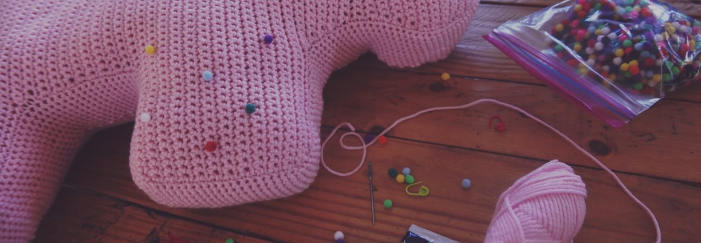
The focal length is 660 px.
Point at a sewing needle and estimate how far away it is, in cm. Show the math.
Position in the image: (371, 192)
Opposite edges: (369, 162), (374, 224)
Apparent size = sqrt((374 - 369)^2 + (224 - 162)^2) = 62 px
Physical size ≈ 5.6 cm
Depth = focal length * physical size / apparent size = 660 * 5.6 / 62 = 59.6 cm
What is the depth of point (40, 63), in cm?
56.0
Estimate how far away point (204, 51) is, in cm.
54.1
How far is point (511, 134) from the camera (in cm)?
61.5
